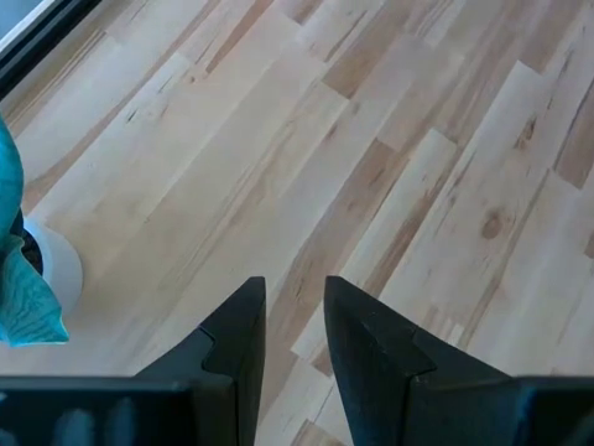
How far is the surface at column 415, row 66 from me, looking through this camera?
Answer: 18.2in
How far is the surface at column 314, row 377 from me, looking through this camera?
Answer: 14.4in
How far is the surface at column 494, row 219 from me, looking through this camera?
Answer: 17.3in
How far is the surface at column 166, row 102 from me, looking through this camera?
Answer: 15.6in
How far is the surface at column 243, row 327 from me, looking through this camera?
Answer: 2.9in
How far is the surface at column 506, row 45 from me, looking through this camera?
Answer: 19.5in
